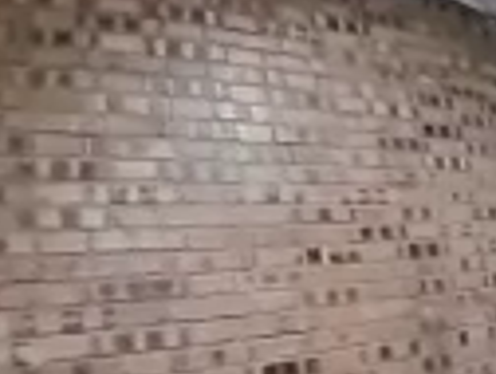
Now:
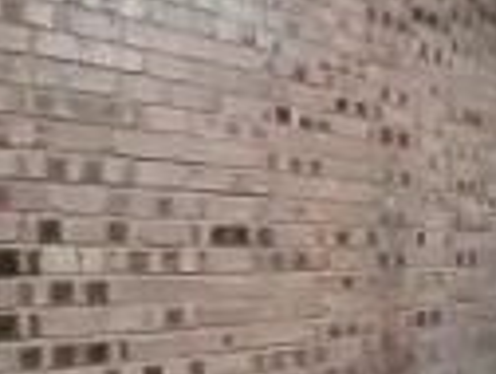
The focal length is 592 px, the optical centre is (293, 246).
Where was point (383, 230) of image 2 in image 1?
[425, 337]
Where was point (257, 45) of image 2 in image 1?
[282, 200]
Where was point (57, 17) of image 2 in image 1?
[107, 217]
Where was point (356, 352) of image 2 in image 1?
out of view
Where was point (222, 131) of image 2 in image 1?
[261, 283]
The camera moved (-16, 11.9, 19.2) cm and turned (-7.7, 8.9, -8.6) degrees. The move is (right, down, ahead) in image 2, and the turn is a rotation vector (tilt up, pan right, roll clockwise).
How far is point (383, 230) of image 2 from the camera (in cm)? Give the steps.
Match in image 1: (425, 337)
Lens distortion: small
Corrected for the turn = (425, 337) rotated by (7.7, -8.9, 8.6) degrees = (321, 267)
Disparity in x = 321 - 383 = -62 px
Pixels from centre = 321 - 293 = 28 px
Depth = (focal length * move right - pixels from centre * move ahead) / disparity = (592 * (-16) - 28 * 19.2) / (-62) = (-9472 - 537.6) / (-62) = -10009.6 / (-62) = 161.4 cm
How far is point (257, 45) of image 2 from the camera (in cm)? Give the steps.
Match in image 1: (282, 200)
Lens distortion: too large to triangulate
Depth: about 136.6 cm
